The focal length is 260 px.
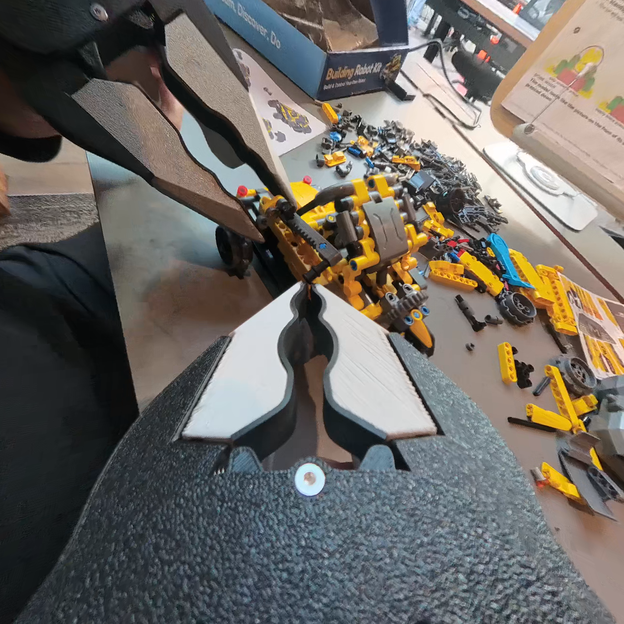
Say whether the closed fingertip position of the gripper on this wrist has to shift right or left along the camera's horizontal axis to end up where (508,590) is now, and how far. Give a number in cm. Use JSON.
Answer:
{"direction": "right", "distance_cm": 3.0}

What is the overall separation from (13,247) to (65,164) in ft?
3.67

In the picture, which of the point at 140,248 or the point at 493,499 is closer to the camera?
the point at 493,499

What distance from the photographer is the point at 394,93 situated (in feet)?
1.63

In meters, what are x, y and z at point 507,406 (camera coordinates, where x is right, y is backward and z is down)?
(0.166, -0.222, 0.080)

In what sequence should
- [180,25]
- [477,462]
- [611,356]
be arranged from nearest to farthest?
[477,462], [180,25], [611,356]

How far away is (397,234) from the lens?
0.15m

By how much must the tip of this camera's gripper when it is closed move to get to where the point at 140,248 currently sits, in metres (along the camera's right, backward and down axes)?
(-0.124, -0.038, -0.032)

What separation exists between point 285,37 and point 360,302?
1.410 feet

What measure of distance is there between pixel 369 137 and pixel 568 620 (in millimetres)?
443

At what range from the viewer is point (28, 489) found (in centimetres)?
13.9

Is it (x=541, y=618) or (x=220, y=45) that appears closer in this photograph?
(x=541, y=618)

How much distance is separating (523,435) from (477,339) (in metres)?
0.08

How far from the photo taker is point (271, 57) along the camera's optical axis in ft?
1.28

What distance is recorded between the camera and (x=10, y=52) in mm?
104

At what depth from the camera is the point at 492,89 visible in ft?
6.16

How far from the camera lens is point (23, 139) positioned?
0.16m

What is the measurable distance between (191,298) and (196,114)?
0.358 ft

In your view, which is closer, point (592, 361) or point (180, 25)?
point (180, 25)

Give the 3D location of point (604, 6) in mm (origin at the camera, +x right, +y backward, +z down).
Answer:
(369, -331, -386)

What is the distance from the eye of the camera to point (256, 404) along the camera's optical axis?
71mm

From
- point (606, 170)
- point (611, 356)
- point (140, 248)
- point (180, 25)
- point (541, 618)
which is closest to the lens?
point (541, 618)

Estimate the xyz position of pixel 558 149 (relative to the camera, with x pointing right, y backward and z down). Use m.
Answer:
(0.353, -0.375, -0.233)

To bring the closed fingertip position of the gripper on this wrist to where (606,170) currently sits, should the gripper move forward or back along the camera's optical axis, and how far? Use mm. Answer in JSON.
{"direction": "forward", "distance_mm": 216}

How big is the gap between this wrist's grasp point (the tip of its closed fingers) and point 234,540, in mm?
122

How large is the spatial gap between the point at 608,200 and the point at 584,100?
0.14 m

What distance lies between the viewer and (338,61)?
0.35 meters
